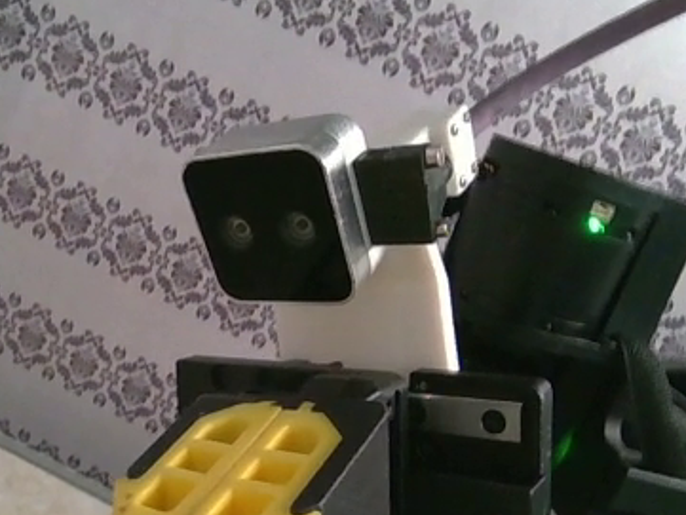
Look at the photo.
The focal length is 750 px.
Q1. what depth is the spot at pixel (228,468) at
Measure in centimeters. No need to be exact. Digits only.
A1. 15

Q2. what depth is the spot at pixel (333,324) at
Measure in centimeters. No need to be exact. Digits only.
A2. 21

Q3. what depth is the spot at pixel (185,451) at
Measure in centimeters. No need to be exact. Digits only.
A3. 16

Q4. what depth is the spot at pixel (485,160) at
Measure in centimeters. No need to be exact. Digits only.
A4. 26

